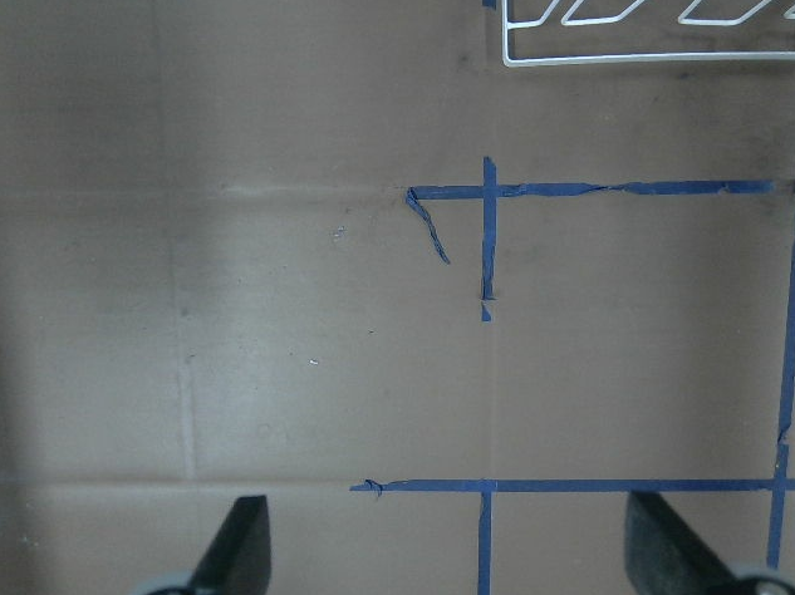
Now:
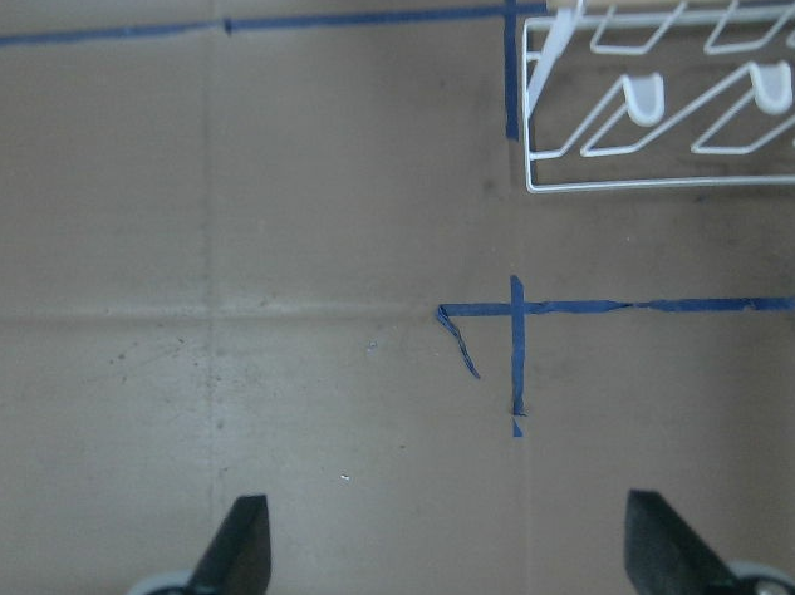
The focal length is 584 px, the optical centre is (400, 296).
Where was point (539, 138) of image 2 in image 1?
[518, 7]
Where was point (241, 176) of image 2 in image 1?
[195, 45]
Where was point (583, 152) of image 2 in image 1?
[563, 21]
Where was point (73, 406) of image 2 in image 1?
[31, 294]
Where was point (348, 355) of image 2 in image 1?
[315, 241]
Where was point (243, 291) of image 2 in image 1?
[202, 173]
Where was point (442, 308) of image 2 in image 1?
[412, 191]
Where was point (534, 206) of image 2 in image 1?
[510, 82]
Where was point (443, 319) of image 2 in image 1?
[413, 202]
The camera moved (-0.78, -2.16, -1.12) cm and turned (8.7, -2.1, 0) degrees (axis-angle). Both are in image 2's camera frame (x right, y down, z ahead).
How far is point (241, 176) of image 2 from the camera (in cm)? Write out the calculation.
In image 1: (195, 45)
Lens distortion: small
Corrected for the turn = (195, 45) rotated by (-8.7, 2.1, 0) degrees = (228, 147)
Shift in y = 147 − 176 = -29 px
Pixels from centre = 147 − 296 = -149 px
Depth = (focal length × move down − pixels from centre × move ahead) / shift = (584 × (-2.16) − (-149) × (-1.12)) / (-29) = (-1261.44 − 166.88) / (-29) = -1428.32 / (-29) = 49.3 cm
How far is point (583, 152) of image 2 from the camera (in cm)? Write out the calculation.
In image 1: (563, 21)
Lens distortion: small
Corrected for the turn = (563, 21) rotated by (-8.7, 2.1, 0) degrees = (576, 121)
Shift in y = 121 − 152 = -31 px
Pixels from centre = 121 − 296 = -175 px
Depth = (focal length × move down − pixels from centre × move ahead) / shift = (584 × (-2.16) − (-175) × (-1.12)) / (-31) = (-1261.44 − 196) / (-31) = -1457.44 / (-31) = 47.0 cm
